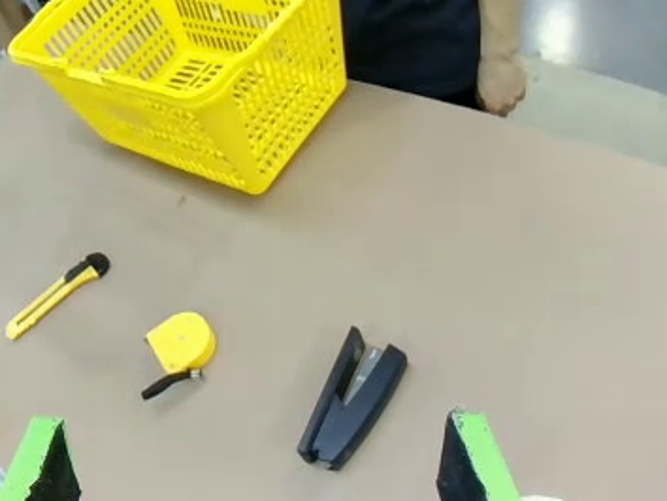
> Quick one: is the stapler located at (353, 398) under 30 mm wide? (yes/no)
no
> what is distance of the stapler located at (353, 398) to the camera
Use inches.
~21 in
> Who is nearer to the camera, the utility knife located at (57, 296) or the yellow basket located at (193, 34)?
the utility knife
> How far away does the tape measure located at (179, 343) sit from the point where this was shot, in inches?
~25 in
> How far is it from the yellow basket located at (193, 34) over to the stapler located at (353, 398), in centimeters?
~59 cm
